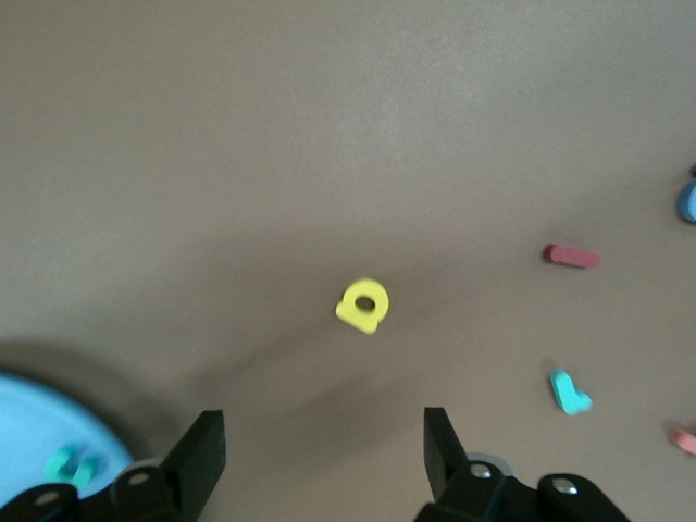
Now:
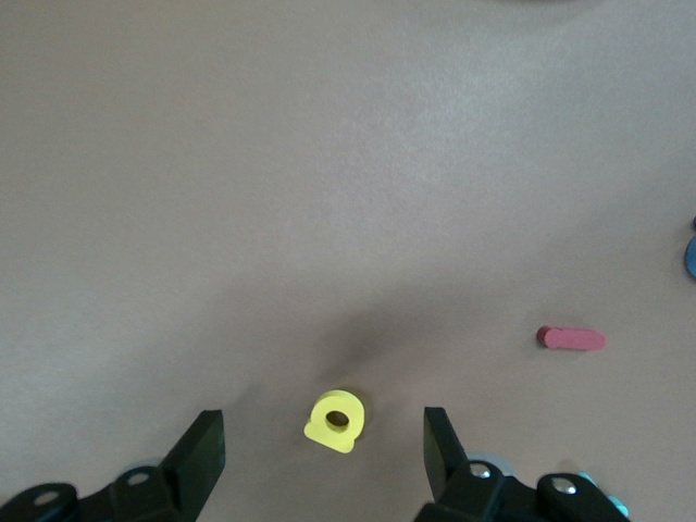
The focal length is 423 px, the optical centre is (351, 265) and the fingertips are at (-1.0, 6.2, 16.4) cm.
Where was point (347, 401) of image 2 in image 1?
[374, 288]
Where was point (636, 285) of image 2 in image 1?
[634, 217]
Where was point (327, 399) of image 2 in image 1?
[356, 285]
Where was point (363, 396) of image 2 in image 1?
[387, 286]
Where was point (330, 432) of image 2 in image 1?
[358, 313]
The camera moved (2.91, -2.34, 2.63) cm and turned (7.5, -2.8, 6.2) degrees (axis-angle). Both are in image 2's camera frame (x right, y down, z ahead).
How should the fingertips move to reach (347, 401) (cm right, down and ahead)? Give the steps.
Same point in image 1: (374, 288)
Lens distortion: small
Corrected for the turn = (374, 288) rotated by (-7.5, 2.8, -6.2) degrees = (401, 341)
Disparity in y = 341 − 401 = -60 px
Pixels from centre = 341 − 265 = 76 px
Depth = (focal length × move down − pixels from centre × move ahead) ÷ disparity = (423 × (-2.34) − 76 × 2.63) ÷ (-60) = (-989.82 − 199.88) ÷ (-60) = -1189.7 ÷ (-60) = 19.8 cm
Right of the camera = (x − centre x) × depth ÷ focal length = (347 − 351) × 19.8 ÷ 423 = -0.2 cm
Down from the camera = (y − centre y) × depth ÷ focal length = (401 − 265) × 19.8 ÷ 423 = 6.4 cm
From the fingertips = (right, down, depth) − fingertips = (-0.2, 6.4, 19.8) − (-1.0, 6.2, 16.4) = (0.8, 0.2, 3.4) cm
Is that point where the fingertips would close? no
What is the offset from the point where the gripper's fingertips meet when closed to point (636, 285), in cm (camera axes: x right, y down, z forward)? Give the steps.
Same point in image 1: (634, 217)
Lens distortion: small
Corrected for the turn = (634, 217) rotated by (-7.5, 2.8, -6.2) degrees = (657, 240)
Disparity in y = 240 − 285 = -45 px
Pixels from centre = 240 − 265 = -25 px
Depth = (focal length × move down − pixels from centre × move ahead) ÷ disparity = (423 × (-2.34) − (-25) × 2.63) ÷ (-45) = (-989.82 − (-65.75)) ÷ (-45) = -924.07 ÷ (-45) = 20.5 cm
Right of the camera ≈ 14.0 cm
Down from the camera ≈ 1.0 cm
From the fingertips = (right, down, depth) − fingertips = (14.0, 1.0, 20.5) − (-1.0, 6.2, 16.4) = (15.0, -5.2, 4.1) cm
Is that point where the fingertips would close? no
